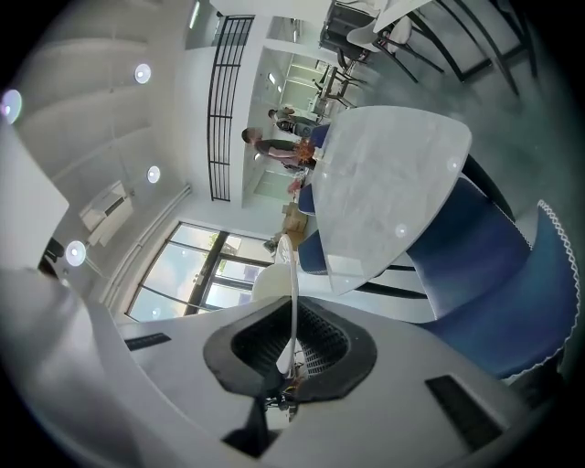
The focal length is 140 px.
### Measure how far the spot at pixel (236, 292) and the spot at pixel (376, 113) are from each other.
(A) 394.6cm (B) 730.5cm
(A) 394.6cm

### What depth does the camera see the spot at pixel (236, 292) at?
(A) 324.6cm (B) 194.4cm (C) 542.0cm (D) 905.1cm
(A) 324.6cm

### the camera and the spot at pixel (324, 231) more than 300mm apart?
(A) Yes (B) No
(A) Yes

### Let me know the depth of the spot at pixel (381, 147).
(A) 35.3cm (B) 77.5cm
(A) 35.3cm

